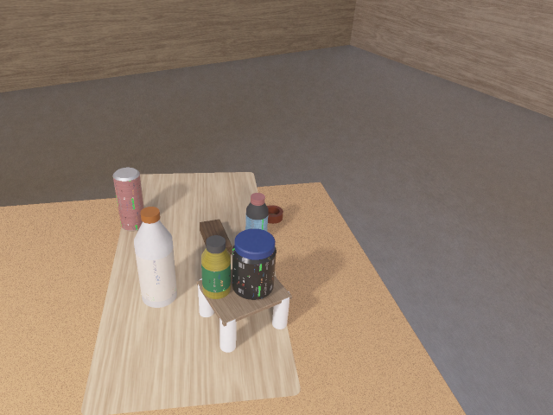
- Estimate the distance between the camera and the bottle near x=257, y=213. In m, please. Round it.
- 0.9 metres
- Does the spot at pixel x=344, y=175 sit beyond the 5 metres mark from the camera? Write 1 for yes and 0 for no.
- 0
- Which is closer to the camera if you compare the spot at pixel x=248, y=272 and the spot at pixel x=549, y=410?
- the spot at pixel x=248, y=272
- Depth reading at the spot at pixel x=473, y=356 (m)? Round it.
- 1.6 metres
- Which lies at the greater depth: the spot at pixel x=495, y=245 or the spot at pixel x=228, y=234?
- the spot at pixel x=495, y=245
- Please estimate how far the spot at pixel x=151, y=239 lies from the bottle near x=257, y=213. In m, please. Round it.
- 0.3 metres
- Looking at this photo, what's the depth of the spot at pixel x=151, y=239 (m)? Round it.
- 0.7 metres
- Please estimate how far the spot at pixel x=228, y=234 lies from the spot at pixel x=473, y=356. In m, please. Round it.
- 1.1 metres
